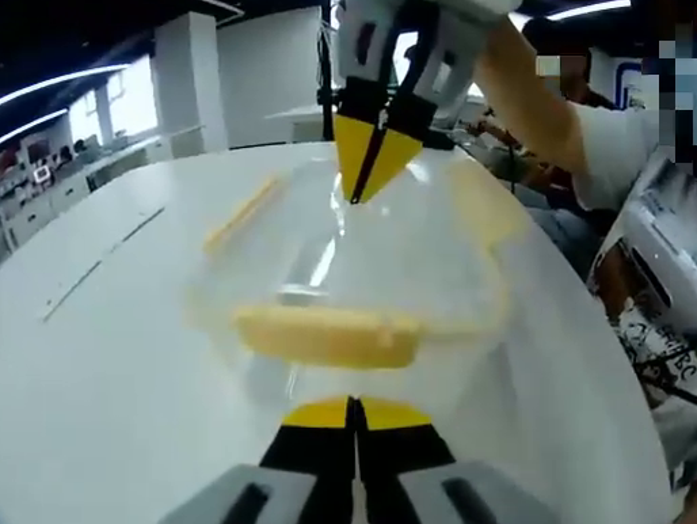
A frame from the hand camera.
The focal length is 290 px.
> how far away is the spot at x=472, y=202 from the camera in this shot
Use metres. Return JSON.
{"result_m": 0.357}
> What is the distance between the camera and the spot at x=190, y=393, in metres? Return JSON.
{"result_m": 0.144}
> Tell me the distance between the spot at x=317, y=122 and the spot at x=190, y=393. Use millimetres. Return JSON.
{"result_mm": 2251}
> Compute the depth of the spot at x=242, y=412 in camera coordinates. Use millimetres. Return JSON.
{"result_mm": 136}
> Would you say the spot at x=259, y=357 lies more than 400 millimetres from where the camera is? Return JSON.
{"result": false}
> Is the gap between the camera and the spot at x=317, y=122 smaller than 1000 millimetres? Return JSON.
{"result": false}
